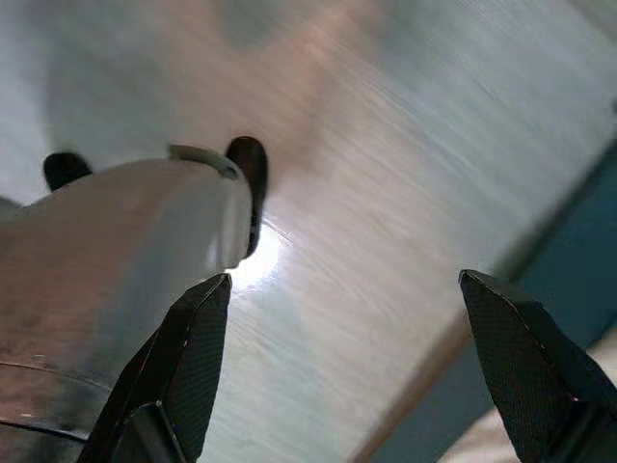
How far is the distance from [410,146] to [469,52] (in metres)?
0.154

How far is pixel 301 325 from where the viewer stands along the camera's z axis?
638 millimetres

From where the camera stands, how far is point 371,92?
1.839 feet

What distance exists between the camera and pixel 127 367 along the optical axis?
3.02 inches

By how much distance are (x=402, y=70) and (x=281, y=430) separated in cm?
62.9

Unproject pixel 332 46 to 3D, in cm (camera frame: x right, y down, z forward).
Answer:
(3.2, -25.1, 54.4)

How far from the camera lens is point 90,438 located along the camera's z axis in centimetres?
6.5

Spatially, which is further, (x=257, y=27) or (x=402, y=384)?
(x=402, y=384)

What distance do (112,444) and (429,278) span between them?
621 millimetres

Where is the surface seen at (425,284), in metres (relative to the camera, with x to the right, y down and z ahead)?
(0.192, 0.095, 0.644)

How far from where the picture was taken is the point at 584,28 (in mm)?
561

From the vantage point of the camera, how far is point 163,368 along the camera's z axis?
7.2 centimetres

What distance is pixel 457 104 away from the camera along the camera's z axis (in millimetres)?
570

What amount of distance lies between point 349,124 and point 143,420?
21.29 inches

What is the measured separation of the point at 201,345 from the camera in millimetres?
86

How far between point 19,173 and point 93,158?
0.102 meters

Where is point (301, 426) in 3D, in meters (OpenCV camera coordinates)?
(-0.015, 0.357, 0.694)

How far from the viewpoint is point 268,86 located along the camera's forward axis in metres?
0.550

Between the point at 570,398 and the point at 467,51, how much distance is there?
59.2cm
